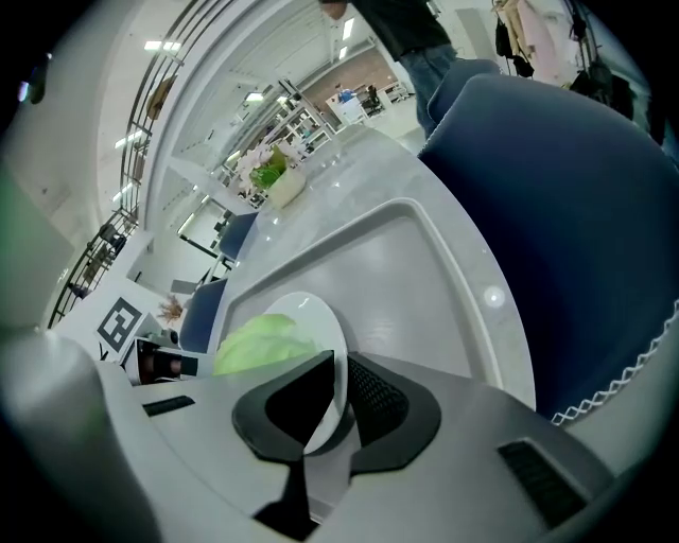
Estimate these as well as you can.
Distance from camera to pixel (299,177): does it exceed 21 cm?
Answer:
Yep
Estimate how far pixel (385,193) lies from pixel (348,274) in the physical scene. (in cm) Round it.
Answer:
Straight line: 13 cm.
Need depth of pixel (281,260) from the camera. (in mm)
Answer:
Close to 300 mm.
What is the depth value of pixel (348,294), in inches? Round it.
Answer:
6 in or so.
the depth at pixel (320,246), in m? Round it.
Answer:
Around 0.18 m.
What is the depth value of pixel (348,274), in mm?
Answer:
Estimated at 156 mm.
